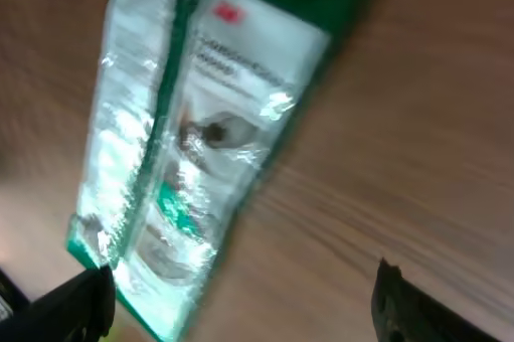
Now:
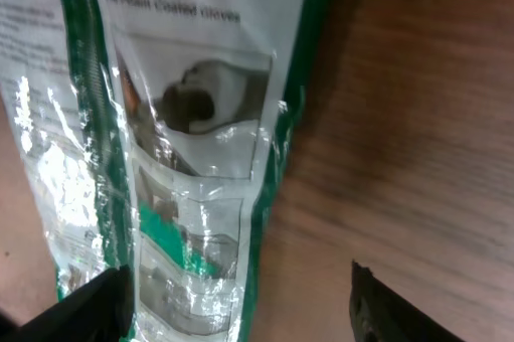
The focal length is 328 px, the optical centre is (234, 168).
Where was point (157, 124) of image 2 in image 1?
moved
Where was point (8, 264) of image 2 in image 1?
hidden
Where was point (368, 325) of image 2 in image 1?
on the gripper
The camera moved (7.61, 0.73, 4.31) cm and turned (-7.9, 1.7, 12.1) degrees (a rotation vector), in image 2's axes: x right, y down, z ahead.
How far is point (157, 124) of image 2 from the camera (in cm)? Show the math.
In image 1: it moved, so can't triangulate
Estimated depth ≈ 10.3 cm
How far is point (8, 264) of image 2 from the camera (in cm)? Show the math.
In image 1: hidden, so can't triangulate
Estimated depth ≈ 28.8 cm
